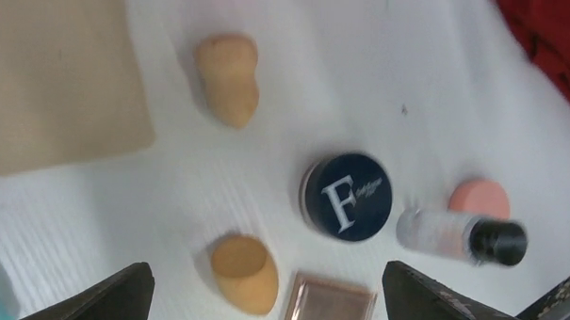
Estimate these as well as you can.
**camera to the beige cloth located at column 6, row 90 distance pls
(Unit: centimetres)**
It's 21.0 centimetres away.

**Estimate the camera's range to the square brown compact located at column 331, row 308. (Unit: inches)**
11.9 inches, roughly.

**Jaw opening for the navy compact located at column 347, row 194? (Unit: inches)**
Approximately 2.6 inches.

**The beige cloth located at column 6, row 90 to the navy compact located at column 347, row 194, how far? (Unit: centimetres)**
roughly 20.8 centimetres

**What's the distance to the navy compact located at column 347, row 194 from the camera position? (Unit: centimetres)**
28.0 centimetres from the camera.

